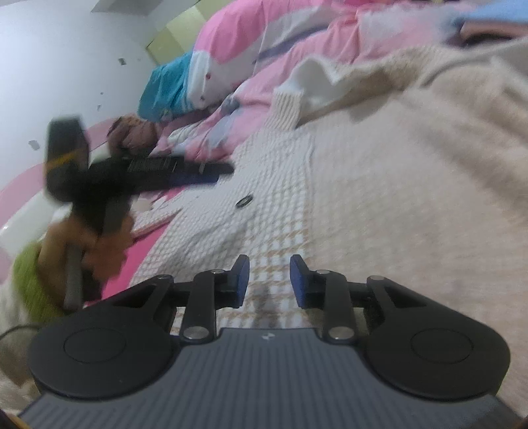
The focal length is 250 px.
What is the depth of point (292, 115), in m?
0.517
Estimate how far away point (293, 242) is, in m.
0.198
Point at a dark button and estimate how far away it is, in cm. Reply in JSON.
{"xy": [244, 201], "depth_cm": 33.6}
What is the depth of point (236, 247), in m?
0.246
